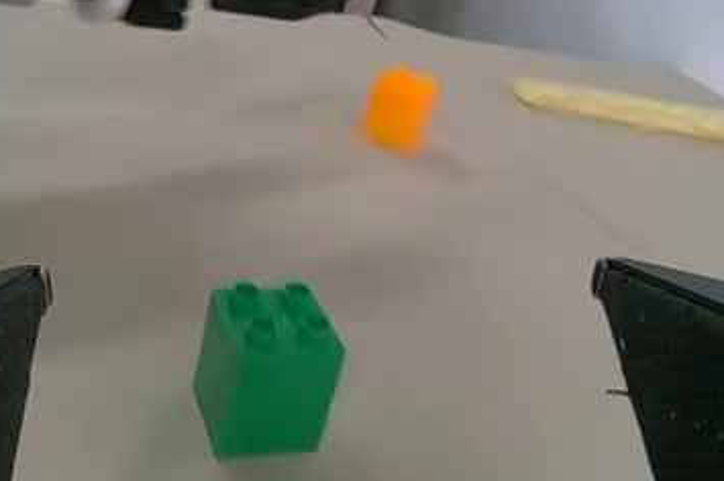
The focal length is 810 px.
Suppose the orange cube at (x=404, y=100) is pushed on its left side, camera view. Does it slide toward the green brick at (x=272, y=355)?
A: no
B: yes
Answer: A
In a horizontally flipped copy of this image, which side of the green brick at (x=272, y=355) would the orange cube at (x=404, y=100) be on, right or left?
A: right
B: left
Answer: B
